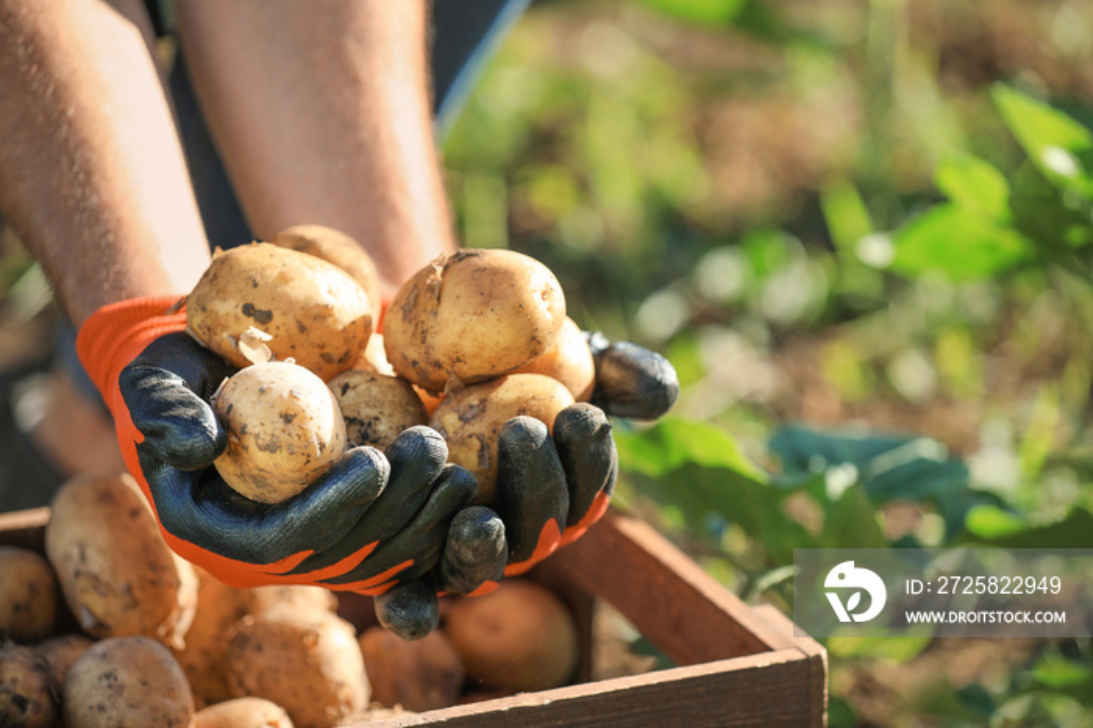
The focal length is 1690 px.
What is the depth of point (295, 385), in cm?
63.8
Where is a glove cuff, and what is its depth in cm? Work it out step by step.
Pixel: (124, 338)
Edge pixels: (86, 371), (175, 296)
Apparent size = sqrt((175 - 86)^2 + (371 - 296)^2) = 116 px
Physical size: about 5.0 cm
Distance = focal length * physical size / apparent size = 1690 * 5.0 / 116 = 72.8 cm
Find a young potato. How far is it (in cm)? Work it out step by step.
Pixel: (281, 308)
Edge pixels: (194, 289), (372, 327)
Apparent size = sqrt((372 - 194)^2 + (327 - 289)^2) = 182 px
Physical size: about 7.5 cm
Distance = focal length * physical size / apparent size = 1690 * 7.5 / 182 = 69.6 cm
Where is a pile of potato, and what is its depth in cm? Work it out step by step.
Pixel: (367, 372)
Edge pixels: (195, 338), (589, 350)
Apparent size = sqrt((589 - 195)^2 + (350 - 338)^2) = 394 px
Physical size: about 16.1 cm
Distance = focal length * physical size / apparent size = 1690 * 16.1 / 394 = 69.1 cm
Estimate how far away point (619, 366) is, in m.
0.744
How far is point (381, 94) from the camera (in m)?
0.920
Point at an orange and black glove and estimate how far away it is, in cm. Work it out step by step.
Pixel: (299, 530)
Edge pixels: (80, 355), (492, 580)
Apparent size = sqrt((492 - 80)^2 + (580 - 355)^2) = 469 px
Physical size: about 17.8 cm
Distance = focal length * physical size / apparent size = 1690 * 17.8 / 469 = 64.1 cm
